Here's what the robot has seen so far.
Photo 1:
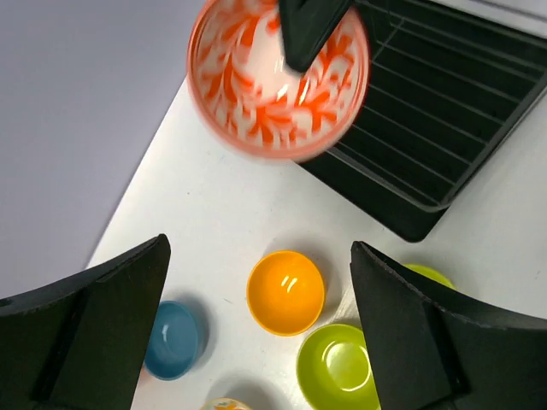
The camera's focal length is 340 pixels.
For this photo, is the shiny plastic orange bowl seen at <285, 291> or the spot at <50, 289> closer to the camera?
the spot at <50, 289>

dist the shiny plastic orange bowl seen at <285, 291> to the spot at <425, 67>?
about 0.36 m

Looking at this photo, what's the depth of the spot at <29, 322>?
about 0.07 m

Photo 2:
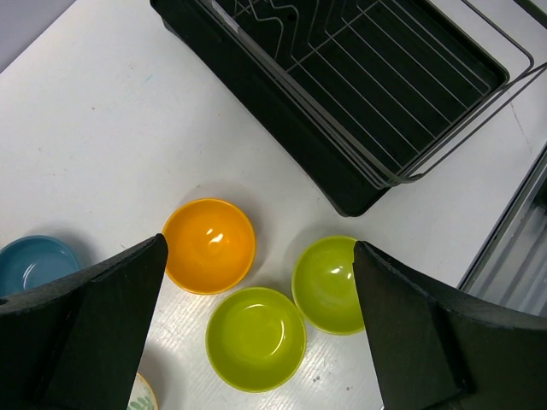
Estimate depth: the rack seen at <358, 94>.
about 0.43 m

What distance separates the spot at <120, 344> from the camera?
about 0.11 m

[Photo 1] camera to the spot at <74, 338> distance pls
about 0.08 m

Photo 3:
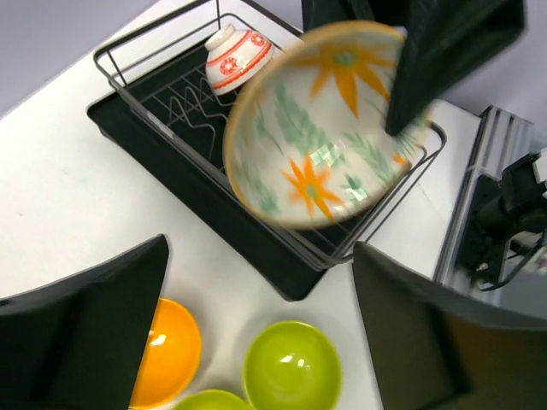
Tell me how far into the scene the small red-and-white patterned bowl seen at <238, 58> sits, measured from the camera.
about 0.45 m

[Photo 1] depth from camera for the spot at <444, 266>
about 0.43 m

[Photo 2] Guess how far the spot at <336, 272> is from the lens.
about 0.42 m

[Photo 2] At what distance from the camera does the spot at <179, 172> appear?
about 0.46 m

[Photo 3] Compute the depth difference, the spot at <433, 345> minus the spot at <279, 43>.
about -0.61 m

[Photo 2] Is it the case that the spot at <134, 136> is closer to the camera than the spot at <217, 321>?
nope

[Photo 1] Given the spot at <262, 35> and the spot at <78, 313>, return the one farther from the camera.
the spot at <262, 35>

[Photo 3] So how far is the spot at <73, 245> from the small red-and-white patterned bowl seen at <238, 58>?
about 0.33 m

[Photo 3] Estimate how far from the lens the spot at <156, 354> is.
about 0.39 m

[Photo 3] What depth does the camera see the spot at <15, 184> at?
about 0.47 m

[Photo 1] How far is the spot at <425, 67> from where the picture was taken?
about 0.44 m

